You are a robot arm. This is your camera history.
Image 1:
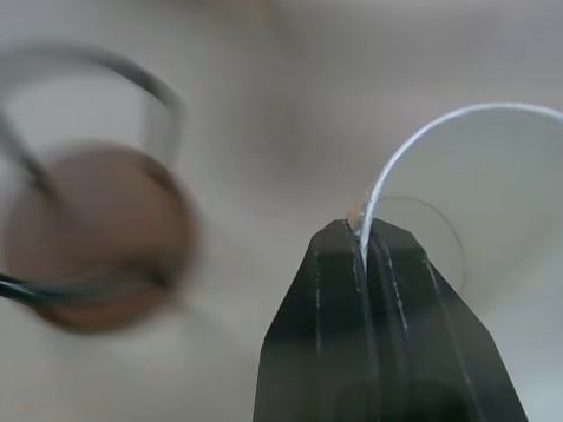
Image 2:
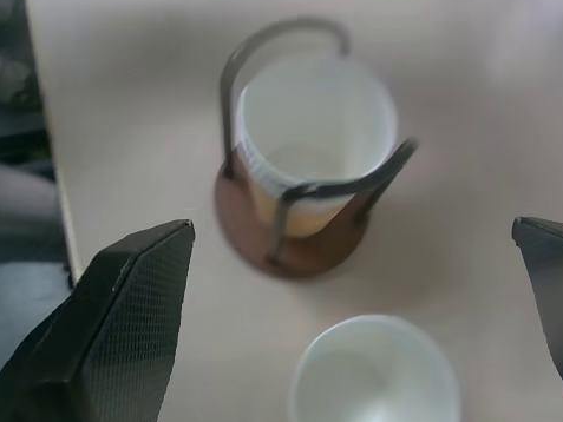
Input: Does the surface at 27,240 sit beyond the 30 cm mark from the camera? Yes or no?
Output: Yes.
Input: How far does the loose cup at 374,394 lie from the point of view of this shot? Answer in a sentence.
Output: The distance from the camera to the loose cup at 374,394 is 27.2 cm.
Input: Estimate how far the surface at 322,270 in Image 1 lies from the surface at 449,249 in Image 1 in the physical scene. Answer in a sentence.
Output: A straight line from the surface at 449,249 in Image 1 to the surface at 322,270 in Image 1 would be 10.0 cm long.
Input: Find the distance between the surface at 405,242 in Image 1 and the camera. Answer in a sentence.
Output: The camera is separated from the surface at 405,242 in Image 1 by 7.7 cm.
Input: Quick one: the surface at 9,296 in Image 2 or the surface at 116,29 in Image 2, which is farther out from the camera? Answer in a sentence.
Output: Between the surface at 116,29 in Image 2 and the surface at 9,296 in Image 2, the more distant from the lens is the surface at 9,296 in Image 2.
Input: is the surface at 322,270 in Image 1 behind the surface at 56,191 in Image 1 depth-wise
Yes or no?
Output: No.
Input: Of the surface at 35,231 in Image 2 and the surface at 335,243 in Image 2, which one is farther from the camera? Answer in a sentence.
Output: In terms of distance to the camera, between the surface at 335,243 in Image 2 and the surface at 35,231 in Image 2 the larger belongs to the surface at 35,231 in Image 2.
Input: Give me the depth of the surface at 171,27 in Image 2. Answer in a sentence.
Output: The estimated depth of the surface at 171,27 in Image 2 from the camera is 34.4 cm.
